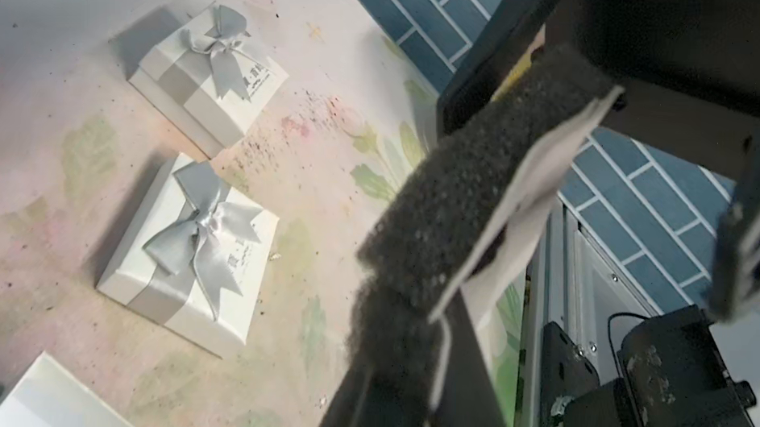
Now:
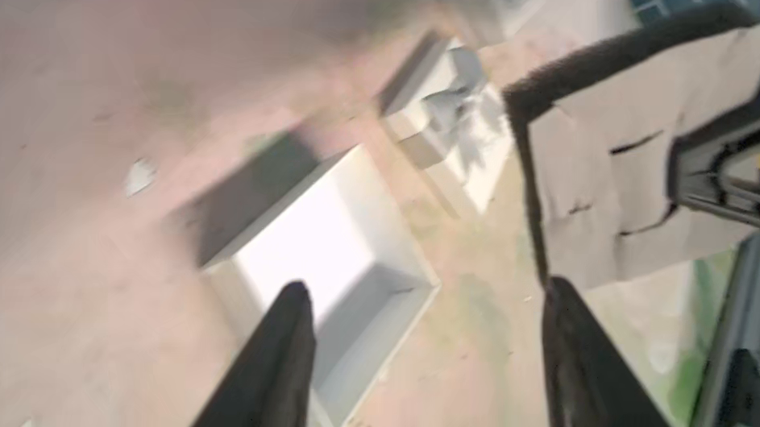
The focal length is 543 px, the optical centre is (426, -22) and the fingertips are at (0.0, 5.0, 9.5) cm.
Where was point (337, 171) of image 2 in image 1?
[18, 395]
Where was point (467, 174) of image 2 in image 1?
[218, 305]
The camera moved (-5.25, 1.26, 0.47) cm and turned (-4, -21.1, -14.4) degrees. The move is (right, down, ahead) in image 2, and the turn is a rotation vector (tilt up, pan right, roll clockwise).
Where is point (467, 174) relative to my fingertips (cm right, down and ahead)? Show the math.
In image 1: (218, 305)
Lens distortion: small
Without the rotation = (218, 305) rotated by (4, 21.1, 14.4) degrees = (369, 200)
Parallax in x = 369 - 467 = -98 px
Pixels from centre = 369 - 426 = -57 px
Depth = (focal length * move right - pixels from centre * move ahead) / parallax = (543 * (-5.25) - (-57) * 0.47) / (-98) = (-2850.75 - (-26.79)) / (-98) = -2823.96 / (-98) = 28.8 cm
Right of the camera ≈ 2.2 cm
Down from the camera ≈ 9.7 cm
From the fingertips = (right, down, depth) - fingertips = (2.2, 9.7, 28.8) - (0.0, 5.0, 9.5) = (2.2, 4.7, 19.3) cm
Between the fingers? no
